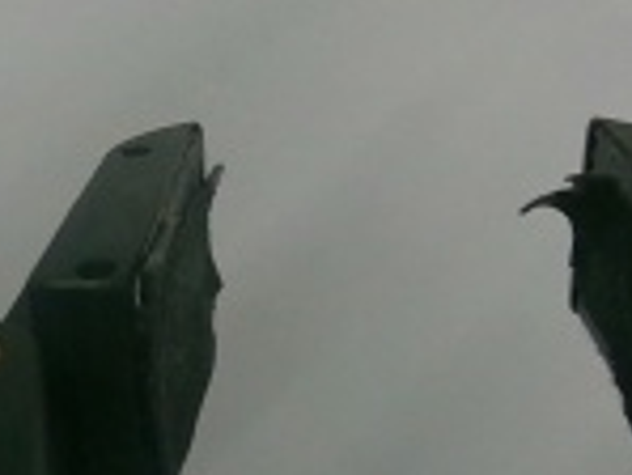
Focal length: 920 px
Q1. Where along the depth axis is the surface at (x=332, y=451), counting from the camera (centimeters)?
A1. 17.7

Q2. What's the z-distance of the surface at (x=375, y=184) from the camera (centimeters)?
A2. 19.1

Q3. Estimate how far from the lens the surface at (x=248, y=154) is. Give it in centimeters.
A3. 19.1

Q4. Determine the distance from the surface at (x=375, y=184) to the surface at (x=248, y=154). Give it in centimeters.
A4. 2.7

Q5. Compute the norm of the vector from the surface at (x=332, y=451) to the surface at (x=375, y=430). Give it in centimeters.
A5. 0.9

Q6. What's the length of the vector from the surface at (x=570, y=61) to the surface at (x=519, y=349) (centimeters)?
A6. 6.6

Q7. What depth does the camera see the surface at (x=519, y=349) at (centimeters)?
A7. 18.5

